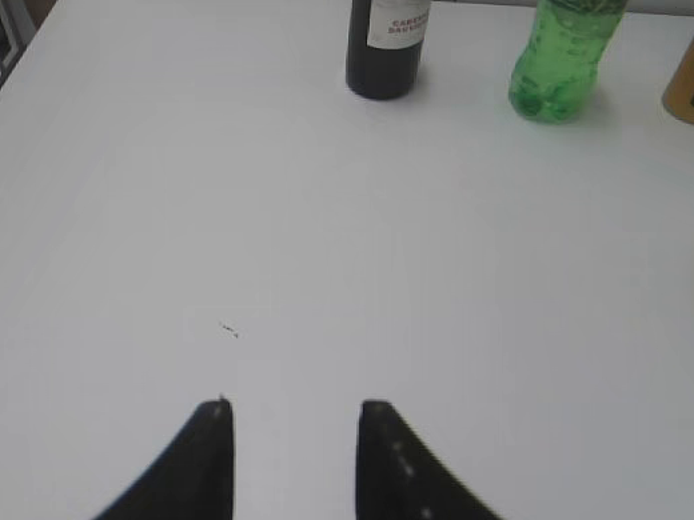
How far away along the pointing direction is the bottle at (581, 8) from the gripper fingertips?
36.7 centimetres
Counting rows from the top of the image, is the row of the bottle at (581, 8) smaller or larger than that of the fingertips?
smaller
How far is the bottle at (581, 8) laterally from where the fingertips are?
19.0 centimetres right
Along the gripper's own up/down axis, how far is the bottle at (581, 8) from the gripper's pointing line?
8.6 centimetres up
